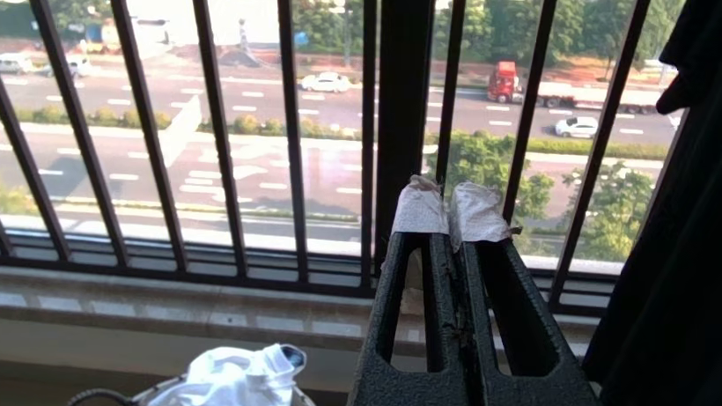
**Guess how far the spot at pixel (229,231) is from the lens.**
111.1 centimetres

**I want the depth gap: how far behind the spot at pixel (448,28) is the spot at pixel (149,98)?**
13.4 centimetres

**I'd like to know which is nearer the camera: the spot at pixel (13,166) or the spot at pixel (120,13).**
the spot at pixel (120,13)

